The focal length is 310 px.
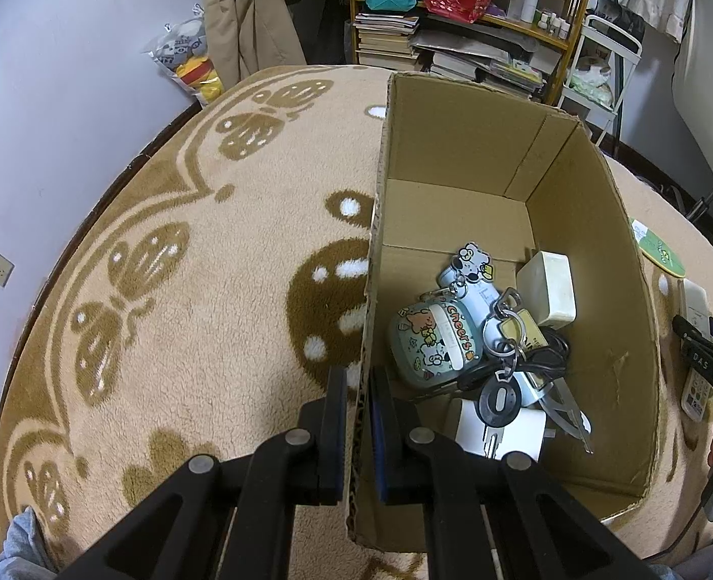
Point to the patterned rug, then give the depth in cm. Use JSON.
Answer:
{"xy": [167, 279], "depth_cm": 23.7}

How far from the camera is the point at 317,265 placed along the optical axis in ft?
0.761

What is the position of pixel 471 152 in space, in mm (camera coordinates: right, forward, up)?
(90, 216, 107)

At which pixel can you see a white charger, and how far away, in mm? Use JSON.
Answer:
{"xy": [524, 433], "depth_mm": 154}

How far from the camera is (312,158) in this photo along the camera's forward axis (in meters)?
0.287

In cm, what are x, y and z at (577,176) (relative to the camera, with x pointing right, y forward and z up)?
(15.6, 17.0, 8.1)

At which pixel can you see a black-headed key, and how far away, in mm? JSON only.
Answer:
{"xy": [500, 399], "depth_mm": 158}

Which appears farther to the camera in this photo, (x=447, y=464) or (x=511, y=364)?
(x=511, y=364)

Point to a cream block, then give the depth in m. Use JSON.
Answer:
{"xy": [548, 288], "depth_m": 0.177}

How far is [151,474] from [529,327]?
288 mm

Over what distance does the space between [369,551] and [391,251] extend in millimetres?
216

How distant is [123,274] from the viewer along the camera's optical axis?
0.247 metres

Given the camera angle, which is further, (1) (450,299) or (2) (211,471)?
(1) (450,299)

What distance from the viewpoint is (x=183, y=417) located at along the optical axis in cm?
18.7

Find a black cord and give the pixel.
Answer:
(552, 346)

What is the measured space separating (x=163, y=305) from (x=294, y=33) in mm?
964

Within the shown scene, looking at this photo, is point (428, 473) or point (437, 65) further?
point (437, 65)

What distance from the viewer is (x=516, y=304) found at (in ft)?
0.622

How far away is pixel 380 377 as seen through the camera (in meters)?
0.103

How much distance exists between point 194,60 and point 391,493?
1157 mm

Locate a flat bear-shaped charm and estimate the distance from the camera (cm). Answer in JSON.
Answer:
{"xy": [471, 258], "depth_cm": 20.1}

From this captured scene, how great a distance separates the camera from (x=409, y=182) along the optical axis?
25.8 centimetres

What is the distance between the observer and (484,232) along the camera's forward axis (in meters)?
0.239
